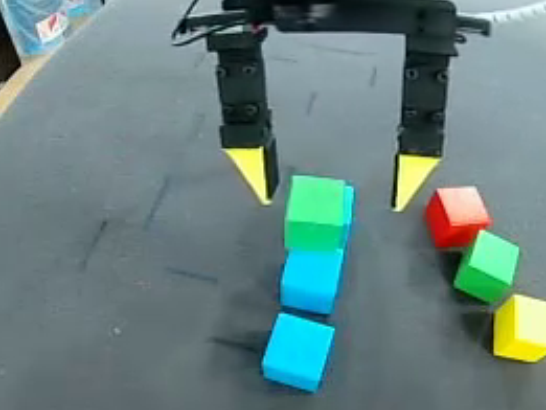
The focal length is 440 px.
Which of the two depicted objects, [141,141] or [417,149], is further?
[141,141]

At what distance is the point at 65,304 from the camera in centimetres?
26.1

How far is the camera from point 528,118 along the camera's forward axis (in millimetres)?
372

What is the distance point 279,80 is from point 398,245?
0.190 m

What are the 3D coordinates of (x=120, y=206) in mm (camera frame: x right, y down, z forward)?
(-110, -3, 306)

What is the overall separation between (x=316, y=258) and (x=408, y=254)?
7.4 centimetres

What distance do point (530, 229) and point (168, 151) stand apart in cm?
28.2

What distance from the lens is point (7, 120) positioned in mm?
378

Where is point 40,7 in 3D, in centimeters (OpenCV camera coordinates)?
(-103.1, -93.6, 163.7)

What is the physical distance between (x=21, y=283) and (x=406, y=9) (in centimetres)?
28.3

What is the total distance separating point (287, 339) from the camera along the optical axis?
216mm

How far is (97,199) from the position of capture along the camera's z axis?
31.1 centimetres

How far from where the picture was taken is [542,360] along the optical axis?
23.2 centimetres

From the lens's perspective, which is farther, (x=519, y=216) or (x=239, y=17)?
(x=519, y=216)

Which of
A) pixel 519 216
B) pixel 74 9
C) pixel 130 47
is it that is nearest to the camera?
pixel 519 216

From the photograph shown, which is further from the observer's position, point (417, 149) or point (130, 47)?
point (130, 47)

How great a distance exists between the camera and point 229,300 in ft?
0.857

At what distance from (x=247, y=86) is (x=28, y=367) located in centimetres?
21.1

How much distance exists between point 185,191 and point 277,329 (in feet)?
0.443

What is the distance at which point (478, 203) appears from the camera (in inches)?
10.58

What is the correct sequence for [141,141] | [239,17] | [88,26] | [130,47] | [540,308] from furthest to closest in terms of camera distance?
[88,26]
[130,47]
[141,141]
[540,308]
[239,17]

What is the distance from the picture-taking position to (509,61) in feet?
1.411

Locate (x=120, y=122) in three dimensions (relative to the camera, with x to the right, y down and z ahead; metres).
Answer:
(-0.130, -0.075, 0.360)
